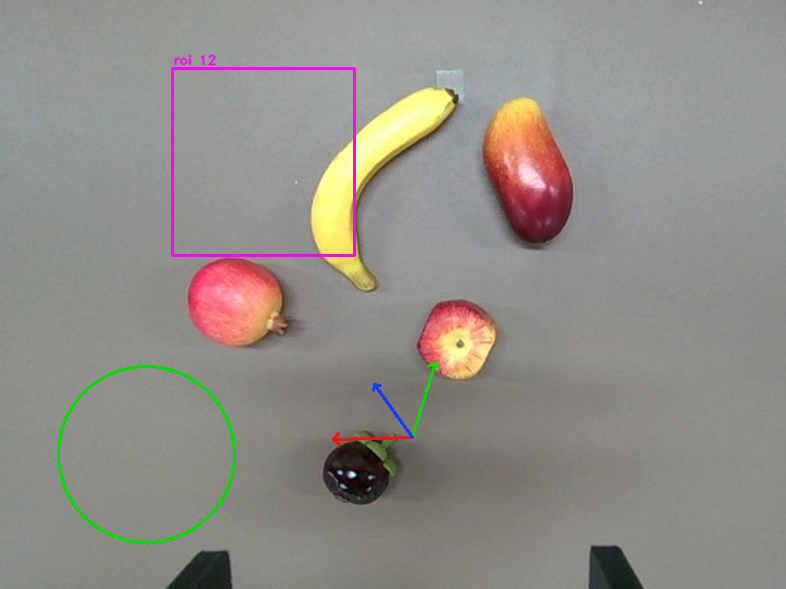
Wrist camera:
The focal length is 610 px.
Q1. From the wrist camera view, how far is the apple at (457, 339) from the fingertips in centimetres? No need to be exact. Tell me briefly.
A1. approx 36cm

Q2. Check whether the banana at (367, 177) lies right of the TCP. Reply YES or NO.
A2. NO

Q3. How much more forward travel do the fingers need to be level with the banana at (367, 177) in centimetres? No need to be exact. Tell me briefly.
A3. 38cm or so.

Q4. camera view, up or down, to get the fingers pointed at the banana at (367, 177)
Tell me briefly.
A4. The gripper should go up.

